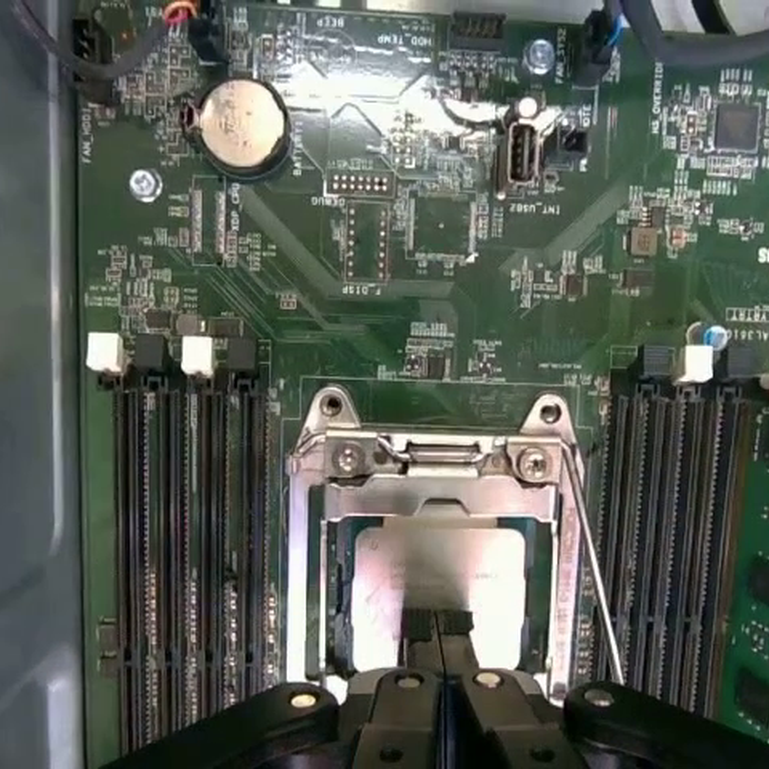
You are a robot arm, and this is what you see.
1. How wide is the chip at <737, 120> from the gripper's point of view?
To fit around the chip at <737, 120>, the fingers should spread 1.1cm.
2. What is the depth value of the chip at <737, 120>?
Looking through the camera, the chip at <737, 120> is about 15.9cm away.
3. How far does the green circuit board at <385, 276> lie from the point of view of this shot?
Measured from the camera, the green circuit board at <385, 276> is 15.8cm away.
